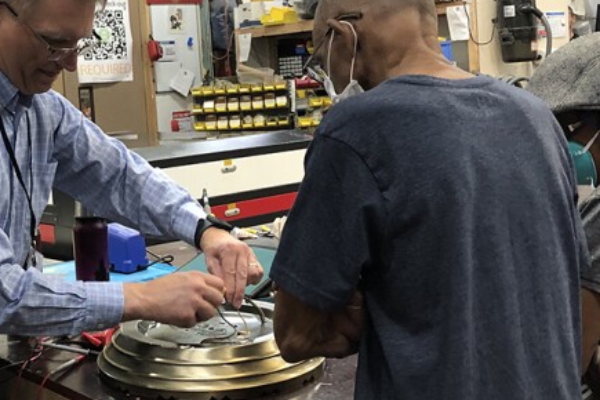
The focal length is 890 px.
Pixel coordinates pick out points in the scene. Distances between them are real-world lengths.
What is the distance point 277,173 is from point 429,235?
9.43 feet

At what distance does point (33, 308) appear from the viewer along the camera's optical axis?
1495mm

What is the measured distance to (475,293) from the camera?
4.10 feet

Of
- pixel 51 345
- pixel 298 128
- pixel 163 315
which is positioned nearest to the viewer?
pixel 163 315

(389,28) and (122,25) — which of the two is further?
(122,25)

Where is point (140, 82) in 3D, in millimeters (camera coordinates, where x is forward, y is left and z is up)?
(6799, 1244, 917)

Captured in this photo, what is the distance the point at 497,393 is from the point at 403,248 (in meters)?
0.24

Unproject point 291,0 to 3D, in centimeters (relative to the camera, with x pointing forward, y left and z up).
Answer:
(609, 6, 138)

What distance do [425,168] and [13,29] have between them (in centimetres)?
94

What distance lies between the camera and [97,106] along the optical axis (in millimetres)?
6616

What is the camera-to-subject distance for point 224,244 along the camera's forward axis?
191 centimetres

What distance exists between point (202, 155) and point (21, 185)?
1887mm

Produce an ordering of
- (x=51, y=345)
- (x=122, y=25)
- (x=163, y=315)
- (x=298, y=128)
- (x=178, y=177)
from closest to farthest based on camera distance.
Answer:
(x=163, y=315) → (x=51, y=345) → (x=178, y=177) → (x=298, y=128) → (x=122, y=25)

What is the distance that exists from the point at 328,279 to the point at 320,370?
1.43ft

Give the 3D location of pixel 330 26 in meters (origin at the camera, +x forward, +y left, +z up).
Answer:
(1.52, -0.05, 0.30)

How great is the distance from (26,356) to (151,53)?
16.9ft

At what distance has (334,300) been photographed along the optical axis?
127cm

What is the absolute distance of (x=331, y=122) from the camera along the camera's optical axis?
4.18 feet

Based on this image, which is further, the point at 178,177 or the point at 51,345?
the point at 178,177

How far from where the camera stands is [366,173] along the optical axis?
4.05 feet

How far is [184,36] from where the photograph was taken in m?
6.93

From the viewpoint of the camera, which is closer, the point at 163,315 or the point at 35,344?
the point at 163,315

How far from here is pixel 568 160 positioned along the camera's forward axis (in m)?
1.44
